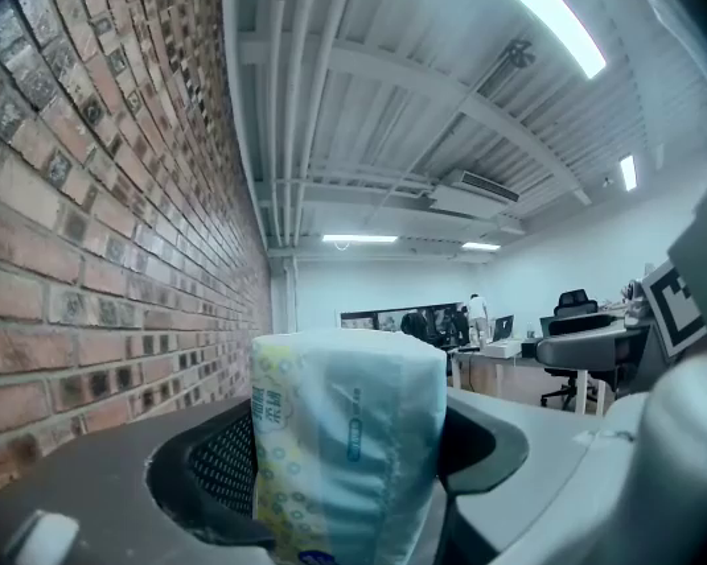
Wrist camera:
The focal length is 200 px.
Find the distance between the tissue pack located at (344, 404) and the camera. Tell me briefly.
Answer: Maybe 0.07 m.
Which lies at the greater depth: the spot at pixel (323, 288) or the spot at pixel (368, 157)? Tell me briefly.
Answer: The spot at pixel (323, 288) lies farther out.
What's the distance to the spot at pixel (279, 168) from the camera position? Tell me briefly.
Answer: 1.63 m.
The spot at pixel (280, 429) or the spot at pixel (342, 107), farther from camera? Tell me briefly.
Answer: Looks like the spot at pixel (342, 107).
